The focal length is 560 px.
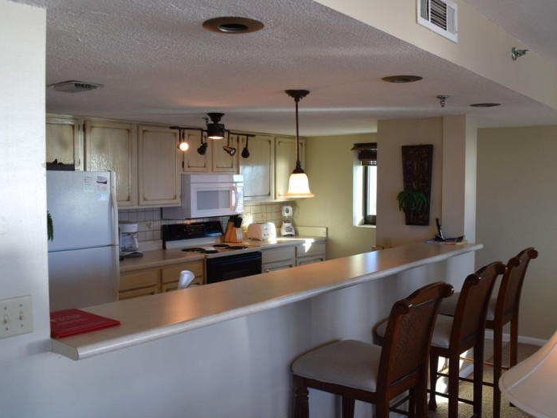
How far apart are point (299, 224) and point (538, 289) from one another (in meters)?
2.67

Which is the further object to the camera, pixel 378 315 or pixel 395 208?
pixel 395 208

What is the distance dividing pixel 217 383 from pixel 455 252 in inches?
76.7

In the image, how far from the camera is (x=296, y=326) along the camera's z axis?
258 centimetres

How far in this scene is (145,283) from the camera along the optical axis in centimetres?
440

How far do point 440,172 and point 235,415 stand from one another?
8.83 feet

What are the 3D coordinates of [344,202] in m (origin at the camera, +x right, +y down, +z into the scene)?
(0.73, -0.07, 6.22)

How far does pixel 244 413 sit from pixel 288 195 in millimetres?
1668

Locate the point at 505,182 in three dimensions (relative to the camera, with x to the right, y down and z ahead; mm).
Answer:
(2169, -257, 5304)

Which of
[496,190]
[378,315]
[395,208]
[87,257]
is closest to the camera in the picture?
[378,315]

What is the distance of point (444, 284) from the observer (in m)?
2.29

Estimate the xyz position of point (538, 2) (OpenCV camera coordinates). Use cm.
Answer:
(115, -91, 244)

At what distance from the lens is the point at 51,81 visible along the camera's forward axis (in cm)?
275

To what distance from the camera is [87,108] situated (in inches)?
148

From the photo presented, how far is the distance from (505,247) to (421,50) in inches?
146

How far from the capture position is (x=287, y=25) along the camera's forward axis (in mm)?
1758

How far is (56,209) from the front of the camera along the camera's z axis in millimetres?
3649

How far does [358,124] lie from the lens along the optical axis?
16.0 ft

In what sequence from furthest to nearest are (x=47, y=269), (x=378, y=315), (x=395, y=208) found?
(x=395, y=208) → (x=378, y=315) → (x=47, y=269)

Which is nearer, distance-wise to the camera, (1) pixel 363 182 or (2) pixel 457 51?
(2) pixel 457 51

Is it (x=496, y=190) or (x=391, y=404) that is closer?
(x=391, y=404)

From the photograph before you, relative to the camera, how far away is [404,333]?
2.17 m

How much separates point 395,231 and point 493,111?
47.5 inches
